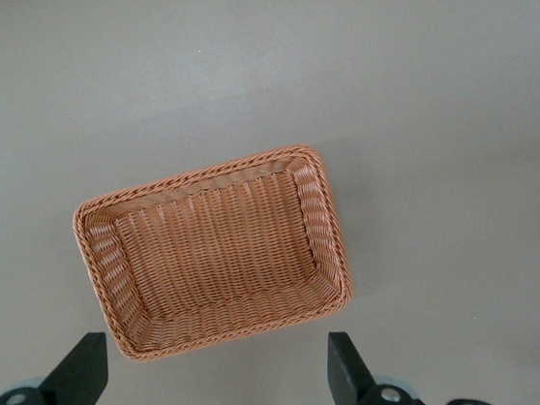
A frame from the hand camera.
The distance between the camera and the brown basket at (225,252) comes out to 56.8 centimeters.
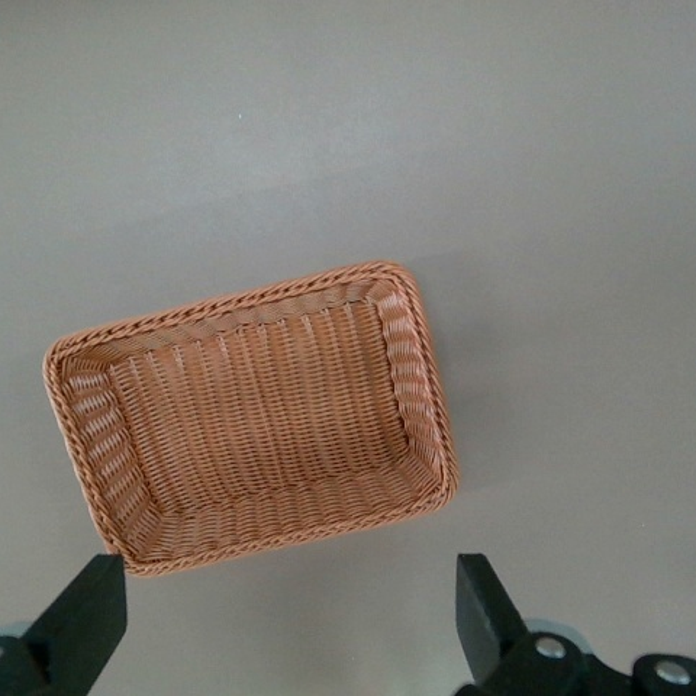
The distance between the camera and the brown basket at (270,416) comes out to 57.1 centimeters.
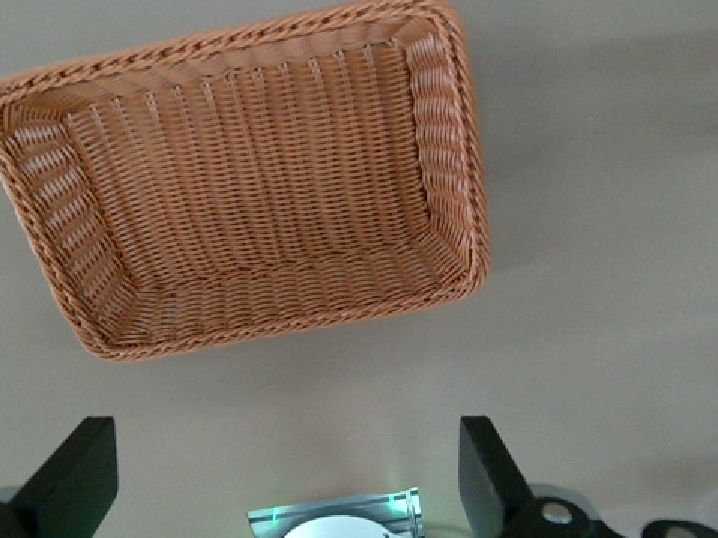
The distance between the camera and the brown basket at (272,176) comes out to 48.6 centimeters.
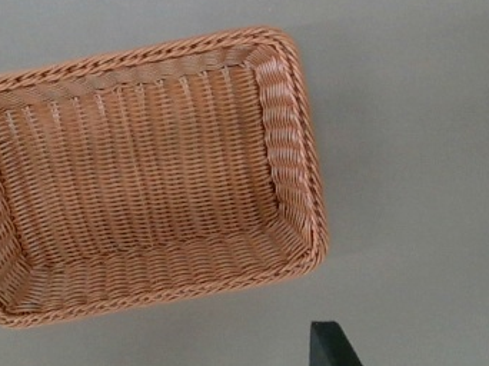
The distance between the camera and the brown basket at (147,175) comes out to 56.9 centimeters.
